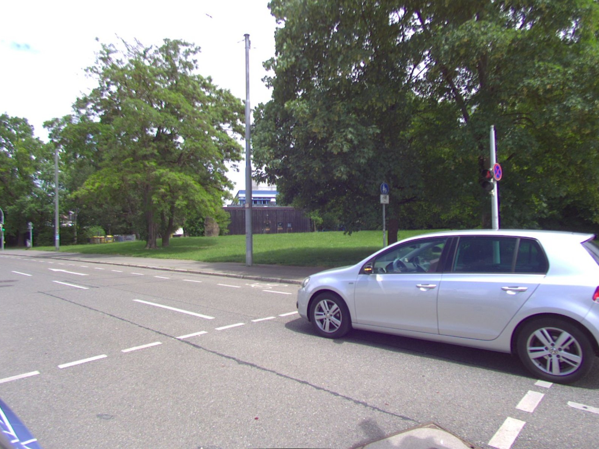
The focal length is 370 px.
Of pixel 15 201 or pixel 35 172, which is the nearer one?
pixel 35 172

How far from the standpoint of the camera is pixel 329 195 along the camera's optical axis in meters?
15.2

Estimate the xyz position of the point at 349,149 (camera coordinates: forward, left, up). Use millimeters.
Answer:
(11362, -1519, 2216)

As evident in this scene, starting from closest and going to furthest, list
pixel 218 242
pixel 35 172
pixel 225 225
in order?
pixel 218 242, pixel 225 225, pixel 35 172

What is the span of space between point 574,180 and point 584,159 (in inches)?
163

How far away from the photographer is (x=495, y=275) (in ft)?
12.8

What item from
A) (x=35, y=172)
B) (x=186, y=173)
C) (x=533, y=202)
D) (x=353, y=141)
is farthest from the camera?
(x=35, y=172)

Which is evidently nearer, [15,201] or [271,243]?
[271,243]

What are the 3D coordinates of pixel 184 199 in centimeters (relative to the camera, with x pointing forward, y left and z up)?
(2519, 783, 162)

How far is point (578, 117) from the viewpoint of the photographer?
996 centimetres

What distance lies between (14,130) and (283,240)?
1928 inches

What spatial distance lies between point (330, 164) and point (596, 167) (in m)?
9.31

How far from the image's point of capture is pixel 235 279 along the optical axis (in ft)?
40.2

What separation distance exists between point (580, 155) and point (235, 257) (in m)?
14.9

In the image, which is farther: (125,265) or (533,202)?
(125,265)

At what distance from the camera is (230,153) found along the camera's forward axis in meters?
31.7

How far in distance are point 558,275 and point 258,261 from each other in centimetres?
1481

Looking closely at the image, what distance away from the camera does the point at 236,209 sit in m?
56.1

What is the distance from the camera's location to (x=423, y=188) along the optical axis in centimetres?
1403

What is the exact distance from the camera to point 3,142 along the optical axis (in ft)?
179

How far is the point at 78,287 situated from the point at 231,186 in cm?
2316

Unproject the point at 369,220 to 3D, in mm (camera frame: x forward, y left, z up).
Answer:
(13433, -2506, 147)

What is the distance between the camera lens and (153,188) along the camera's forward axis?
29.3 m
